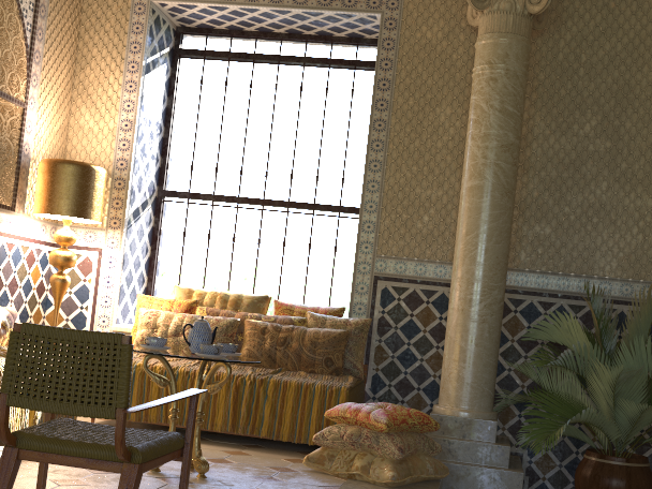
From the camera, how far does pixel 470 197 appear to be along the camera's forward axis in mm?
9906

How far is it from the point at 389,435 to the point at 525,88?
4108mm

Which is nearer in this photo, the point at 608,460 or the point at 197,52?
the point at 608,460

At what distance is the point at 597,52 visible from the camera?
1069 centimetres

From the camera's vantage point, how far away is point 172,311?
1075cm

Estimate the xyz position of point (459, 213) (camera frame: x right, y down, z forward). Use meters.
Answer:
(1.41, -0.32, 10.04)

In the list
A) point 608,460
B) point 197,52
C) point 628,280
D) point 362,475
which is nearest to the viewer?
point 362,475

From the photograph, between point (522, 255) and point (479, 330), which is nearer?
point (479, 330)

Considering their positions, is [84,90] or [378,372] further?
[84,90]

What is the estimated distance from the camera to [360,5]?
1120 cm

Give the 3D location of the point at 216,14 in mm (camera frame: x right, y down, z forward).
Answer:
(-1349, -2824, 11908)

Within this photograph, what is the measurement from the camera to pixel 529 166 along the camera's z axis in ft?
35.1

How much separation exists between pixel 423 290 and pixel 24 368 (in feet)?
21.8

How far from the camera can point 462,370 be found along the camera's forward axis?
969 cm

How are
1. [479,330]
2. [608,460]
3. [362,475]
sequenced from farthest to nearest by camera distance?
[479,330] → [608,460] → [362,475]

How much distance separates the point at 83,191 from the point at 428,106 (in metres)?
3.98

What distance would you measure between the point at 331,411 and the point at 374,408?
44 centimetres

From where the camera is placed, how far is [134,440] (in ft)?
16.1

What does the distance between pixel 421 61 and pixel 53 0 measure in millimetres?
4267

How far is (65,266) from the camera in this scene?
34.8ft

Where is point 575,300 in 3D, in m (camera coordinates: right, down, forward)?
(2.77, 0.63, 10.46)

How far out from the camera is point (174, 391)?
7.75 meters

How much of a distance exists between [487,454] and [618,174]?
11.5 feet
